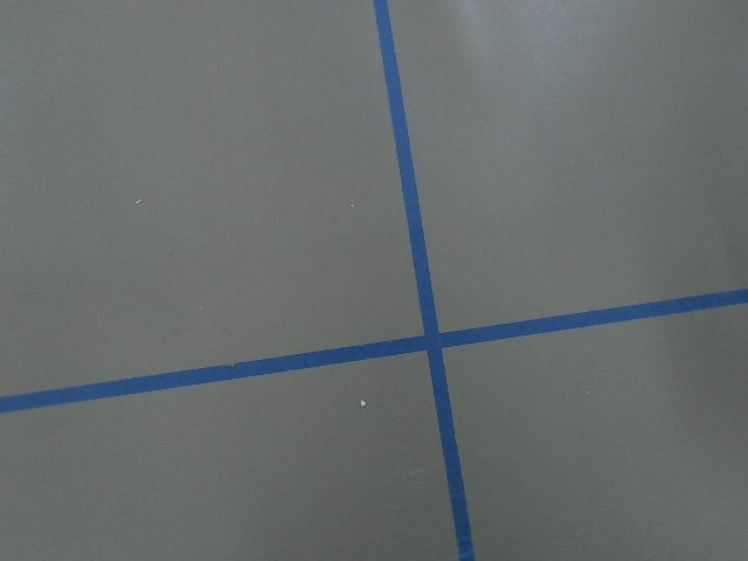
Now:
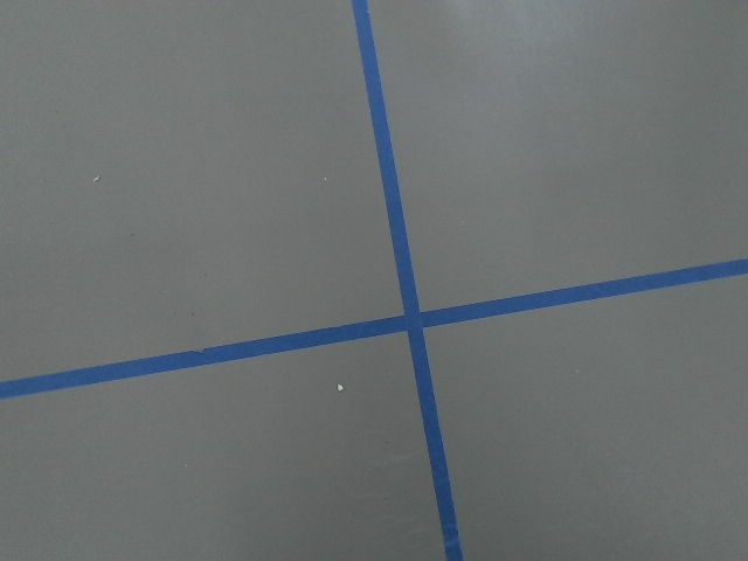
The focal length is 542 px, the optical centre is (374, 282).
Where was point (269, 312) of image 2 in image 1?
[297, 330]
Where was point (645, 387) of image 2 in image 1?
[652, 409]
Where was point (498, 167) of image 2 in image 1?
[514, 198]
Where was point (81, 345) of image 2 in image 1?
[119, 357]
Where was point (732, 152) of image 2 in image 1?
[734, 188]
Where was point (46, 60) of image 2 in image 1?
[94, 90]
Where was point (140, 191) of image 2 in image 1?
[179, 213]
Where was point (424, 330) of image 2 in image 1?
[443, 350]
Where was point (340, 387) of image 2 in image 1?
[362, 402]
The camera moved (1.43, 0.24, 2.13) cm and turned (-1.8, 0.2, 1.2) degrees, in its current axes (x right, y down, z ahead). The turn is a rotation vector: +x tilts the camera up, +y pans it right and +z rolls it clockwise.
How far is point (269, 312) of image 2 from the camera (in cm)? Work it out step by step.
Match in image 1: (297, 330)
Lens distortion: small
With the camera's turn undone = (297, 330) rotated by (1.8, -0.2, -1.2) degrees = (296, 315)
Shift in x = 296 - 269 = 27 px
Pixels from centre = 296 - 374 = -78 px
Depth = (focal length * move right - pixels from centre * move ahead) / shift = (542 * 1.43 - (-78) * 2.13) / 27 = (775.06 - (-166.14)) / 27 = 941.2 / 27 = 34.9 cm
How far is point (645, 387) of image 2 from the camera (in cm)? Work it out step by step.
Match in image 1: (652, 409)
Lens distortion: small
With the camera's turn undone = (652, 409) rotated by (1.8, -0.2, -1.2) degrees = (650, 385)
Shift in x = 650 - 645 = 5 px, too small to triangulate
Depth: about 35.6 cm
